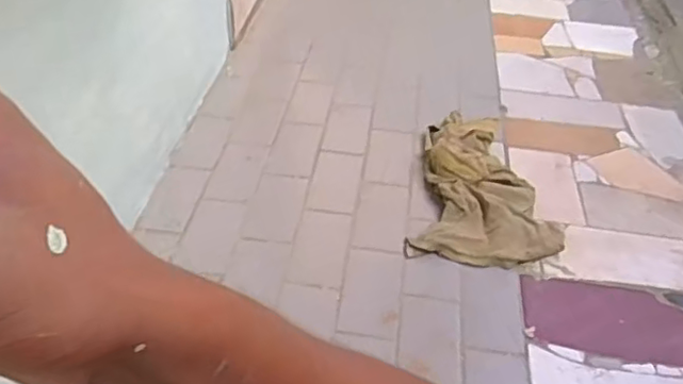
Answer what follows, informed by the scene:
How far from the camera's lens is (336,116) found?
153.3 cm

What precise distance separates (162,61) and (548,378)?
883 millimetres

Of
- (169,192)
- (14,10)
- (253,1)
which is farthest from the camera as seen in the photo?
(253,1)

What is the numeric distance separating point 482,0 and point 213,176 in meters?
1.190

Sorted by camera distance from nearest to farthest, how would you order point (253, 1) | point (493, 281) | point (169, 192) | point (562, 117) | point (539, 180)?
point (493, 281) → point (169, 192) → point (539, 180) → point (562, 117) → point (253, 1)

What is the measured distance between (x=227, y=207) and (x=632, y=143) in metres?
0.906

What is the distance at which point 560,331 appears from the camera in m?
1.114

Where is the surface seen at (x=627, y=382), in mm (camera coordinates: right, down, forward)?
(428, 286, 996)

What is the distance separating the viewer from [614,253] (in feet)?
3.974

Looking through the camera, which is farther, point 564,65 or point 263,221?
point 564,65

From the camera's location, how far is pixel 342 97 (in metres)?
1.606

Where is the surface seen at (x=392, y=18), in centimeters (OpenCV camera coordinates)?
(15.2, -51.8, 198.5)

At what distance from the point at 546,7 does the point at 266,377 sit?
2.006 metres

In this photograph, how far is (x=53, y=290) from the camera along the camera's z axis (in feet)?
0.593

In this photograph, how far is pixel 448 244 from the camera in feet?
3.938

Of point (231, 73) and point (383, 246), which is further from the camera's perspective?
point (231, 73)

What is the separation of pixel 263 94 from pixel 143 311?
56.39 inches

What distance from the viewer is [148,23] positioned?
3.879 ft

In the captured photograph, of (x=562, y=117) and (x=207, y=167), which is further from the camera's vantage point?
(x=562, y=117)

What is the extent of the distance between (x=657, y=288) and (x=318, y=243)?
603 mm

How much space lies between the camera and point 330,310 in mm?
1101

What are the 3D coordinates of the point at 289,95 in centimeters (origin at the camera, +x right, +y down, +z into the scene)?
(-12.6, -23.4, 160.4)

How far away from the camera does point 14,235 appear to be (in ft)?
0.583
